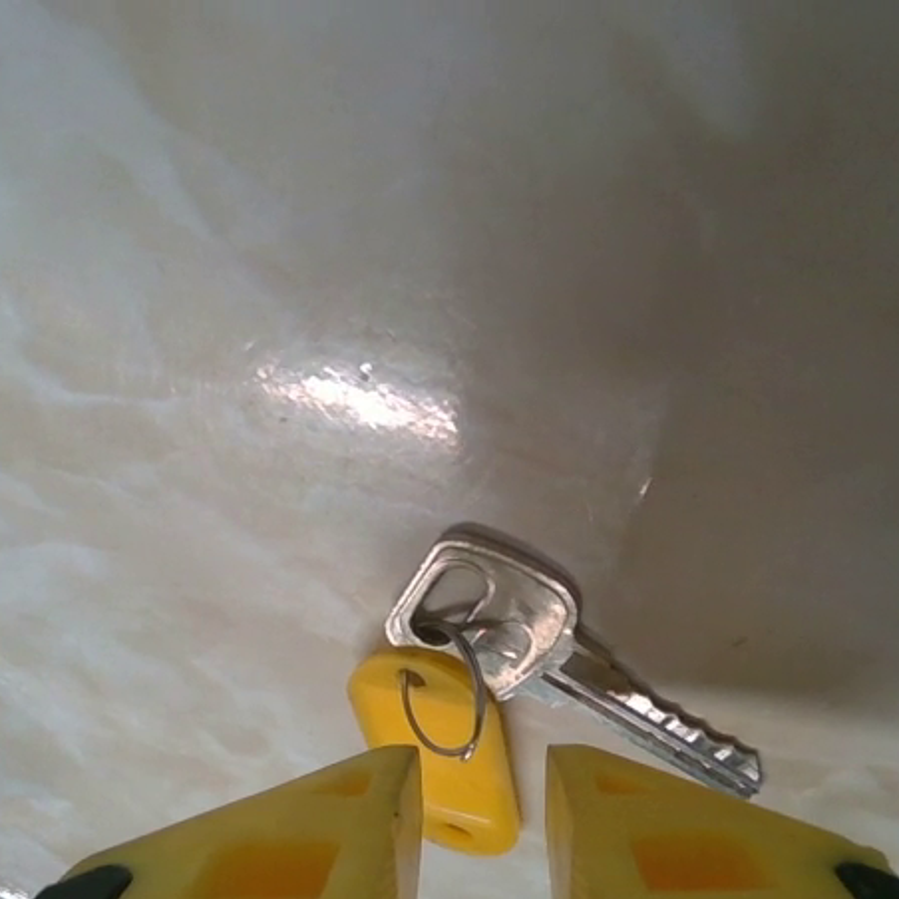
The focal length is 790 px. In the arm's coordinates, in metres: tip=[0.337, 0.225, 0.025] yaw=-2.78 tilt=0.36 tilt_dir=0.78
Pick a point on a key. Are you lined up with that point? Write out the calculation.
Key: pixel (518, 621)
Going straight down, the gripper lands at: (520, 688)
Offset right in the picture ≈ -0.001 m
Offset up in the picture ≈ 0.012 m
Picture right, in the arm's axes = (cos(yaw), sin(yaw)) = (cos(-2.78), sin(-2.78)) = (-0.935, -0.354)
Picture up, in the arm's axes = (-sin(yaw), cos(yaw)) = (0.354, -0.935)
Move = offset right × picture right + offset up × picture up = -0.001 × (-0.935, -0.354) + 0.012 × (0.354, -0.935) = (0.005, -0.011) m
Target = tip + move = (0.337, 0.225) + (0.005, -0.011) = (0.342, 0.214) m
Distance to move = √(0.005² + (-0.011)²) = 0.012 m
Lined up (within 0.02 m)? 0.012 < 0.02, so yes
